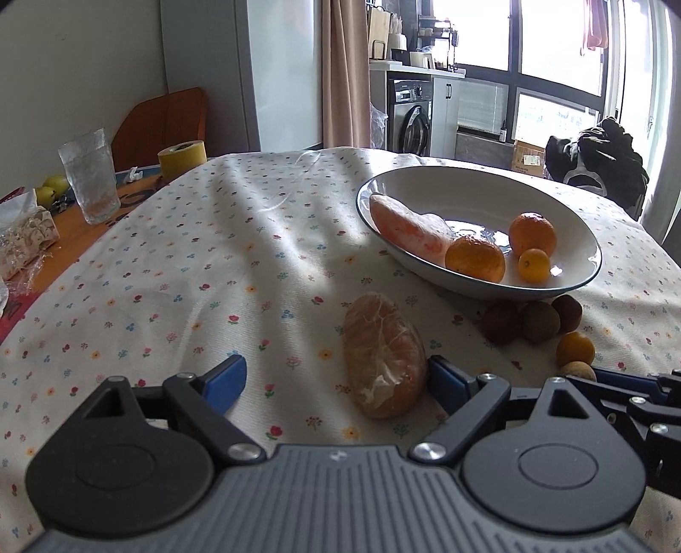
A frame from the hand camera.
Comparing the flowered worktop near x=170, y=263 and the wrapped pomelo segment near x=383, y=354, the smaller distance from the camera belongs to the wrapped pomelo segment.
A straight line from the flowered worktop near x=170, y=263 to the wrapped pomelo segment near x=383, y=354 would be 20.0 cm long.
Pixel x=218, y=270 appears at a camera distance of 23.2 cm.
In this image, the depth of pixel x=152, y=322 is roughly 19.0 cm.
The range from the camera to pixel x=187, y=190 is 37.4 cm.
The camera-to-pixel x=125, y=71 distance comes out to 80.9 cm.
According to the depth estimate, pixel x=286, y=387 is 15.3 cm from the camera.
